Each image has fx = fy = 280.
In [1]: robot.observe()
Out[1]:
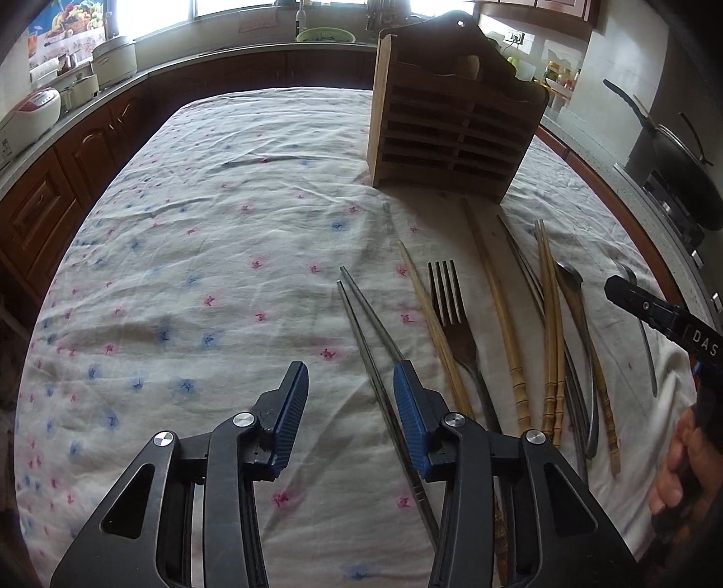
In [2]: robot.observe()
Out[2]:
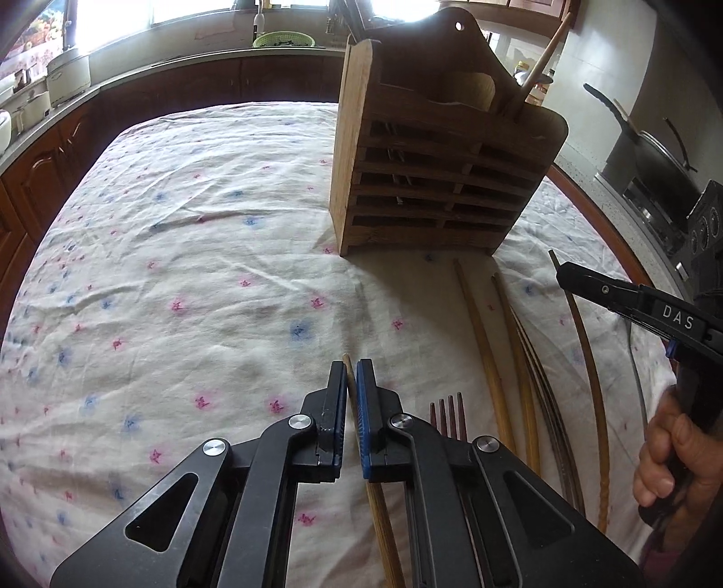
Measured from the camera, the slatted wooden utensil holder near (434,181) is 6.0 inches away.
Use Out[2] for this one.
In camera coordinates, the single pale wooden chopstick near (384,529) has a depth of 3.8 inches.
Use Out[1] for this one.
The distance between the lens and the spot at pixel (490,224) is 8.9 inches.
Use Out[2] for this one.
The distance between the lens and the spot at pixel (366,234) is 7.1 inches.
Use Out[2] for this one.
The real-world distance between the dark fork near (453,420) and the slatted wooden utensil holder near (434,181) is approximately 5.4 inches.
